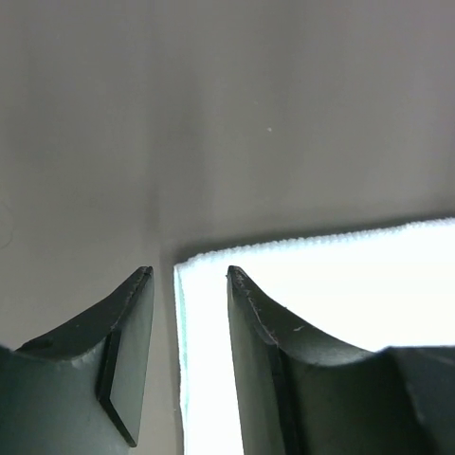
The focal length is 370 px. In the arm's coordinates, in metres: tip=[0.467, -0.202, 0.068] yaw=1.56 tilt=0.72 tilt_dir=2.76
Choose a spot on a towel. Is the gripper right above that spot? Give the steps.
Towel: at (404, 284)
Where the gripper would land: (164, 248)
Gap right in the picture ≈ 0.160 m
Gap up in the picture ≈ -0.038 m
Picture right, in the arm's axes = (cos(yaw), sin(yaw)) = (cos(1.56), sin(1.56)) = (0.011, 1.000)
Picture up, in the arm's axes = (-sin(yaw), cos(yaw)) = (-1.000, 0.011)
Move = gap right * picture right + gap up * picture up = 0.160 * (0.011, 1.000) + (-0.038) * (-1.000, 0.011) = (0.040, 0.160) m
Target = tip + move = (0.467, -0.202) + (0.040, 0.160) = (0.507, -0.042) m
Length of the move = sqrt(0.040^2 + 0.160^2) = 0.165 m
Lined up (within 0.02 m)? 0.165 >= 0.02, so no
